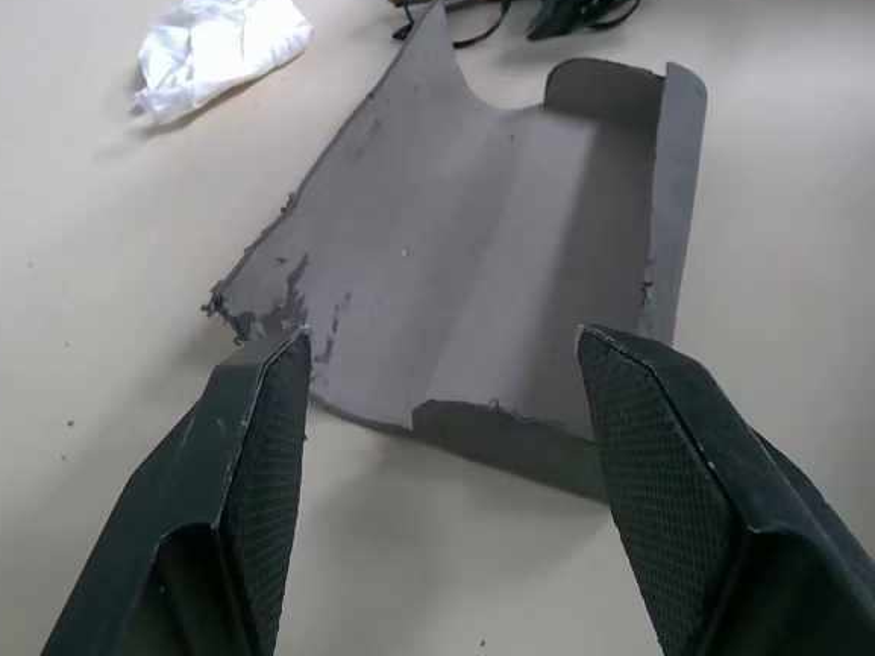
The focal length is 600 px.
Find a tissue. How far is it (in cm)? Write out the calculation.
Location: (226, 35)
Edge pixels: (144, 76), (290, 2)
Size in pixels = √((290 - 144)² + (76 - 2)²) = 164 px
Physical size ≈ 8.0 cm
Depth = focal length · physical size / size in pixels = 600 · 8.0 / 164 = 29.3 cm
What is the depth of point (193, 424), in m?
0.07
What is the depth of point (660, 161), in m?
0.17
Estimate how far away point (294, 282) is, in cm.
16.8
